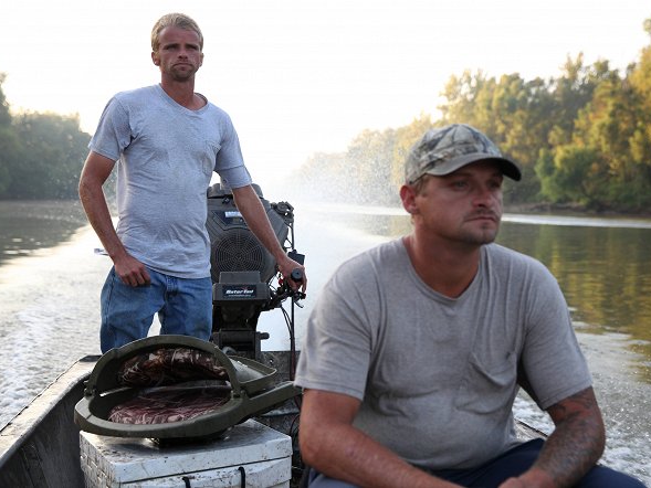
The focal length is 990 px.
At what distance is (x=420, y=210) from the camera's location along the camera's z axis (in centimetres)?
288

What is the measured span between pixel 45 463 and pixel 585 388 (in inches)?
81.4

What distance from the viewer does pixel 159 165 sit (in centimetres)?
444

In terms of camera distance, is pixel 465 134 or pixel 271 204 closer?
pixel 465 134

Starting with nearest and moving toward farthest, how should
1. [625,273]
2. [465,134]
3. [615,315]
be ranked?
[465,134]
[615,315]
[625,273]

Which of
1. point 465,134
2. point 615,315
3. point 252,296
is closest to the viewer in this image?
point 465,134

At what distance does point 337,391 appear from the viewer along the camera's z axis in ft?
9.05

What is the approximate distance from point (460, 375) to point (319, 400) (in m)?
0.42

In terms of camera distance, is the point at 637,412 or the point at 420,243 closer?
the point at 420,243

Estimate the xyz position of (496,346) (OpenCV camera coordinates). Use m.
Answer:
(0.50, 0.30, 2.90)

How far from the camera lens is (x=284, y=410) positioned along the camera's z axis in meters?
5.00

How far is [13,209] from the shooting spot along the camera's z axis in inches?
2635

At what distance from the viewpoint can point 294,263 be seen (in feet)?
16.5

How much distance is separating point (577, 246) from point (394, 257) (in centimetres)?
2683

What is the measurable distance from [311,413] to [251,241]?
300cm

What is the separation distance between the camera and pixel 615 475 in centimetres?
280

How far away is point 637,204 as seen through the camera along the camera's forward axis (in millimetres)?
77530

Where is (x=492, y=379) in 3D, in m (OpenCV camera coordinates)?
(0.48, 0.39, 2.88)

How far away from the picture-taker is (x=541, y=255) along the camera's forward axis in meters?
24.3

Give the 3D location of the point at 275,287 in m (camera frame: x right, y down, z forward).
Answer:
(-0.30, 0.27, 6.04)

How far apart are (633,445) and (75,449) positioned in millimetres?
3689

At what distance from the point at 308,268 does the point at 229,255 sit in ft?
44.0
